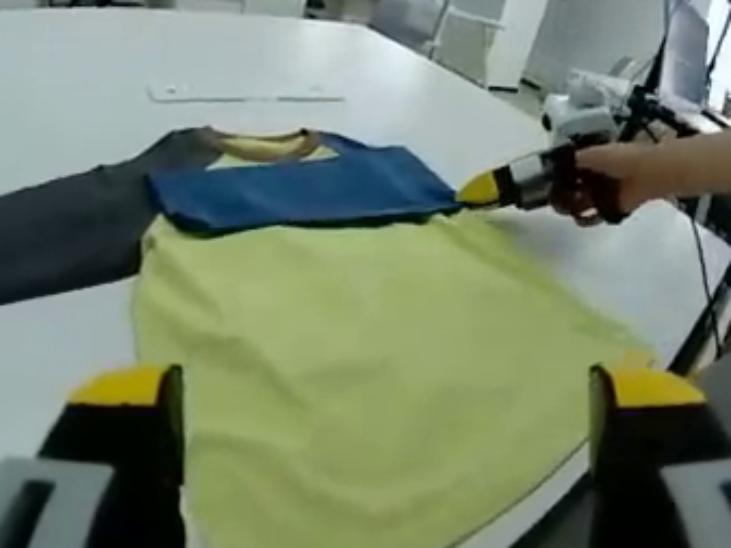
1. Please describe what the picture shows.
A long-sleeved garment in yellow-green, blue and dark grey lies on a white table while a hand at the right holds a yellow-tipped gripping tool against it, and two yellow-tipped gripper fingers appear in the foreground.
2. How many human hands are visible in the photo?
One hand
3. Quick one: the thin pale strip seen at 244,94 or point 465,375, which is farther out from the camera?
the thin pale strip seen at 244,94
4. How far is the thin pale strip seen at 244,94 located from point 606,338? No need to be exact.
0.54 m
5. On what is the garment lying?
On a white table
